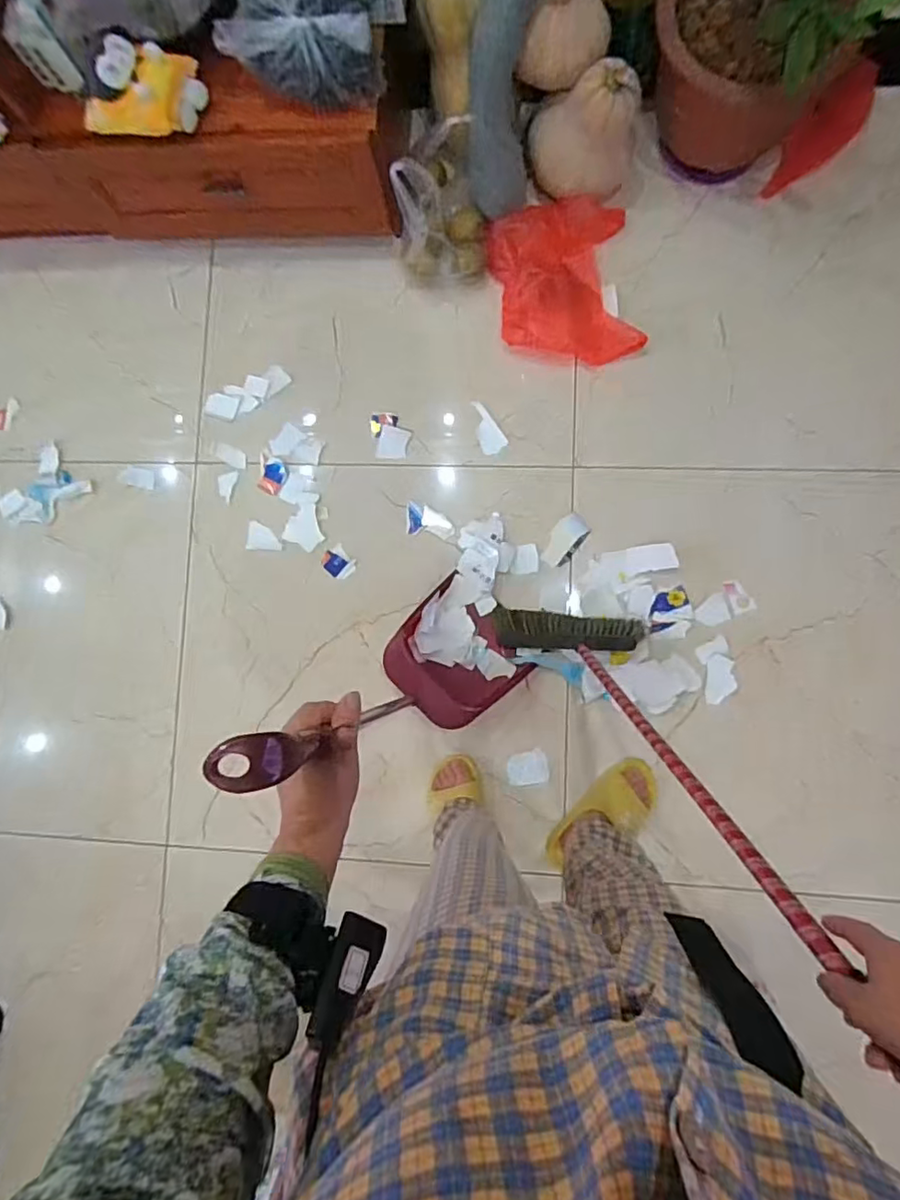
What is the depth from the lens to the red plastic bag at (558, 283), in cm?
116.9
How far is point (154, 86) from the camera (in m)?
0.918
